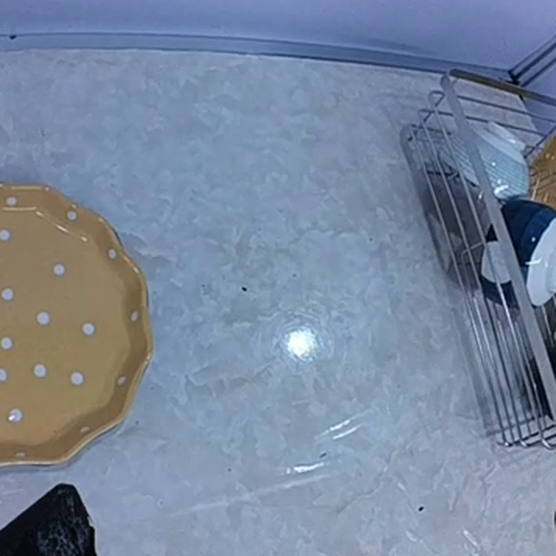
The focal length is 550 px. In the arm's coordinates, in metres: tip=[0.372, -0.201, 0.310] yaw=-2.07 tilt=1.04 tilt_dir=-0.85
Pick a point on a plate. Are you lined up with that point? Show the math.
Plate: at (10, 337)
Going straight down, the gripper lands at: (99, 506)
Error right in the picture ≈ -0.074 m
Error up in the picture ≈ 0.100 m
Picture right, in the arm's axes = (cos(yaw), sin(yaw)) = (cos(-2.07), sin(-2.07)) = (-0.479, -0.878)
Picture up, in the arm's axes = (-sin(yaw), cos(yaw)) = (0.878, -0.479)
Move = error right × picture right + error up × picture up = -0.074 × (-0.479, -0.878) + 0.100 × (0.878, -0.479) = (0.123, 0.017) m
Goal = tip + move = (0.372, -0.201) + (0.123, 0.017) = (0.495, -0.184) m
Length of the move = √(0.123² + 0.017²) = 0.124 m
Lined up (within 0.02 m)? 0.124 ≥ 0.02, so no
